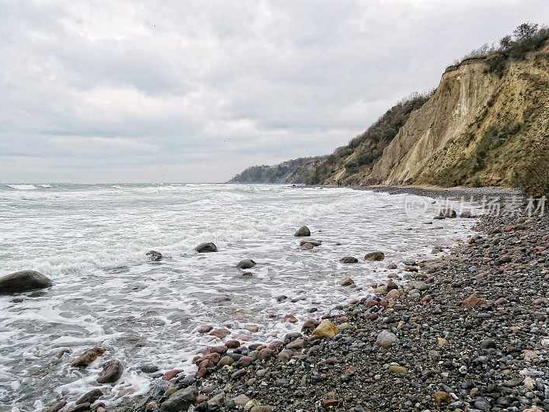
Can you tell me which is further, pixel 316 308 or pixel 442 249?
pixel 442 249

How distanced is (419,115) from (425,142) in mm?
8017

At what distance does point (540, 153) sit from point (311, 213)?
9.00 m

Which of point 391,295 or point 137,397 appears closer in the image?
point 137,397

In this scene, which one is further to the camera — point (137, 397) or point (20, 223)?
point (20, 223)

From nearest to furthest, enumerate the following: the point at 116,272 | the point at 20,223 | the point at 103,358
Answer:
1. the point at 103,358
2. the point at 116,272
3. the point at 20,223

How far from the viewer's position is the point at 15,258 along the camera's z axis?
6577mm

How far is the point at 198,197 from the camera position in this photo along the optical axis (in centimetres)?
2726

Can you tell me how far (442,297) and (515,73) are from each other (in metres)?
31.1

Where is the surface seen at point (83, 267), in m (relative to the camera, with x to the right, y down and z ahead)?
(-4.03, 1.30, 6.36)

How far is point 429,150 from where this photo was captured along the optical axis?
36.5 metres

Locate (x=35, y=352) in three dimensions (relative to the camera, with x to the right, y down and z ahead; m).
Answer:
(-2.65, 1.63, 3.35)

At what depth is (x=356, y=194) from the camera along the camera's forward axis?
3087 centimetres

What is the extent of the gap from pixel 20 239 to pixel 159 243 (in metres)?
3.95

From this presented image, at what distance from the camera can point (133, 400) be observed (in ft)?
8.57

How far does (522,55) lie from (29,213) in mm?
37449

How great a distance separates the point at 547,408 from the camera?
192cm

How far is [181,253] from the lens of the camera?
7.88m

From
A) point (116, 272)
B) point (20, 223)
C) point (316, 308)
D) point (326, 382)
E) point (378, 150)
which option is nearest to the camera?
point (326, 382)

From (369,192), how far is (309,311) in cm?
3204

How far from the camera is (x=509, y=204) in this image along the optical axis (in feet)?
40.2

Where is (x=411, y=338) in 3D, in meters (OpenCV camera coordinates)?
(1.36, 1.33, 3.10)

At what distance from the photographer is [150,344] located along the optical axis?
351cm
